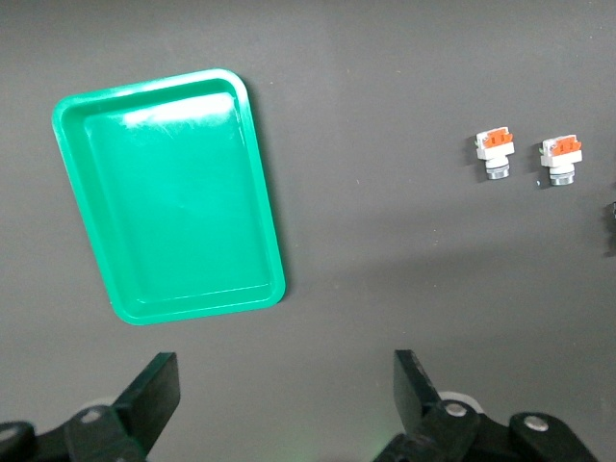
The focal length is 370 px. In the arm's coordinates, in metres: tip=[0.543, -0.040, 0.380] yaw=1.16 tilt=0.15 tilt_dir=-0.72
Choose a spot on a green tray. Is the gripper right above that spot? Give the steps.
Green tray: at (161, 153)
Where the gripper would land: (315, 217)
Offset right in the image ≈ -0.215 m
Offset up in the image ≈ 0.095 m
Image right, in the arm's axes = (cos(yaw), sin(yaw)) = (cos(1.16), sin(1.16)) = (0.399, 0.917)
Image up, in the arm's axes = (-sin(yaw), cos(yaw)) = (-0.917, 0.399)
Move = offset right * image right + offset up * image up = -0.215 * (0.399, 0.917) + 0.095 * (-0.917, 0.399) = (-0.173, -0.159) m
Target = tip + move = (0.543, -0.040) + (-0.173, -0.159) = (0.370, -0.199) m
Length of the move = sqrt((-0.173)^2 + (-0.159)^2) = 0.235 m
Lined up (within 0.02 m)? 0.235 >= 0.02, so no
